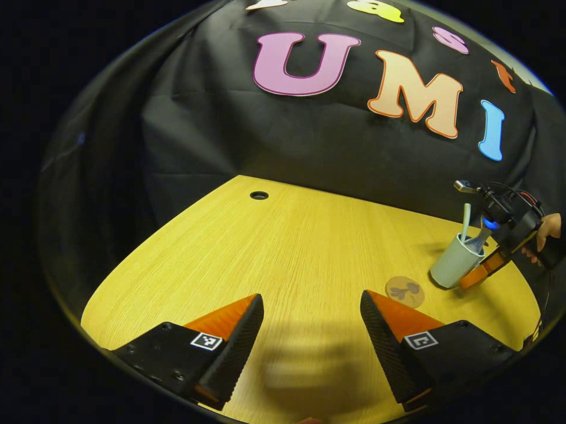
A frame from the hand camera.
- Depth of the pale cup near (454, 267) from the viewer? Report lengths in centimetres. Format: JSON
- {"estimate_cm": 21.6}
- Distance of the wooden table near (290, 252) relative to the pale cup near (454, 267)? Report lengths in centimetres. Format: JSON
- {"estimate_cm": 30.8}
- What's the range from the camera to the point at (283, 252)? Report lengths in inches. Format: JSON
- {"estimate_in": 12.9}
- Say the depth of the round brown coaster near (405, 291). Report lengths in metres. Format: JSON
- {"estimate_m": 0.245}
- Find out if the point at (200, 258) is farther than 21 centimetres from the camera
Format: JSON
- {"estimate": true}
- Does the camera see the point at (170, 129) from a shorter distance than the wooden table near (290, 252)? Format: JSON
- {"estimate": false}
